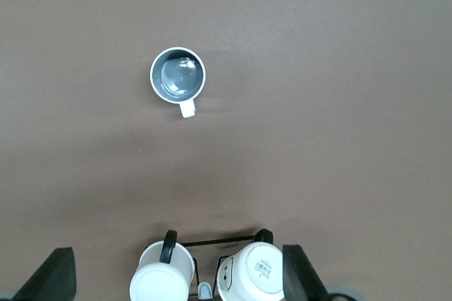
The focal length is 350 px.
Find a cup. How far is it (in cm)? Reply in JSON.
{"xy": [176, 73], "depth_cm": 58.6}
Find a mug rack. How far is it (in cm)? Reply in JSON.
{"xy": [261, 235], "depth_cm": 57.7}
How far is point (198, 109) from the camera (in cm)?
61.6
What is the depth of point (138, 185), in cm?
63.6
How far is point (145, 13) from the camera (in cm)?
59.5
